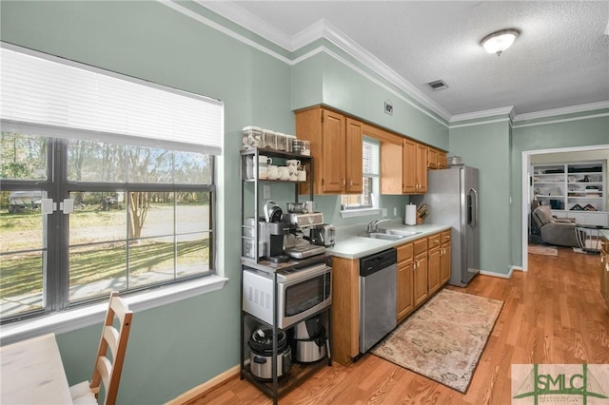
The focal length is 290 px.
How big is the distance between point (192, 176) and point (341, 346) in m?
1.83

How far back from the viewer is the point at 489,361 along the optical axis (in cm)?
240

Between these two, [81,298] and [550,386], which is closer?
[81,298]

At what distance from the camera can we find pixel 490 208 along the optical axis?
4.81 meters

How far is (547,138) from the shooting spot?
4.88m

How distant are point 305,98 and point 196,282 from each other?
179 centimetres

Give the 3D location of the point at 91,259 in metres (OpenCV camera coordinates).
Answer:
(-1.25, 0.33, 1.68)

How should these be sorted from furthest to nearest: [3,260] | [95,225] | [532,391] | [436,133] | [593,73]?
[436,133], [593,73], [532,391], [95,225], [3,260]

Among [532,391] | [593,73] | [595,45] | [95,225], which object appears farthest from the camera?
[593,73]

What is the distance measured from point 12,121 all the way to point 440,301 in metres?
4.21

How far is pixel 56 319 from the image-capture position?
57.1 inches

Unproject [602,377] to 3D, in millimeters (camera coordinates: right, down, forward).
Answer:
(2261, 1331, 2166)

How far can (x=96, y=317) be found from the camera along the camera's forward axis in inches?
61.9

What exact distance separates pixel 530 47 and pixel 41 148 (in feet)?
13.1

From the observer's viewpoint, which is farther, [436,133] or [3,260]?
[436,133]

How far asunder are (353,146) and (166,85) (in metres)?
1.77

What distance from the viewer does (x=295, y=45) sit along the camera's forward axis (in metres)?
2.61

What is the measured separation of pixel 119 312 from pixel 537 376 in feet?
9.55

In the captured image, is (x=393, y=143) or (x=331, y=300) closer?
(x=331, y=300)

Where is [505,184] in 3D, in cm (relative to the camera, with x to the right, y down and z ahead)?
(329, -29, 467)

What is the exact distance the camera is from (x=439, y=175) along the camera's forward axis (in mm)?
4469

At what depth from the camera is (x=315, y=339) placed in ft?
7.66

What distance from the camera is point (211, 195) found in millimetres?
2223
